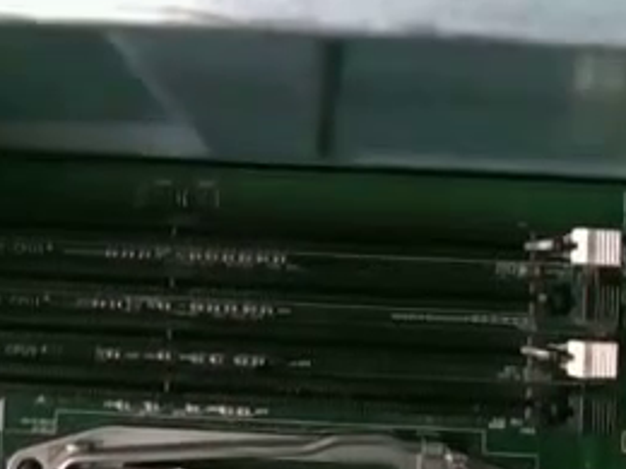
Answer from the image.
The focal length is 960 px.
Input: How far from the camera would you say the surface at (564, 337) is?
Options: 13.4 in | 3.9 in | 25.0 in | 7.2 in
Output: 7.2 in
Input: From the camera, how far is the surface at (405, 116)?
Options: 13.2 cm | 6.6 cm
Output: 13.2 cm
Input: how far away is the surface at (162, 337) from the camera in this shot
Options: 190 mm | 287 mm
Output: 190 mm
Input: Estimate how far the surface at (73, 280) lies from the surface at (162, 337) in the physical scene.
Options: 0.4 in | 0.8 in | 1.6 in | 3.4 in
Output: 0.8 in
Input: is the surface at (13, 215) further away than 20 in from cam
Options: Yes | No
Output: No
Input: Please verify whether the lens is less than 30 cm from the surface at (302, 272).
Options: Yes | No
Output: Yes
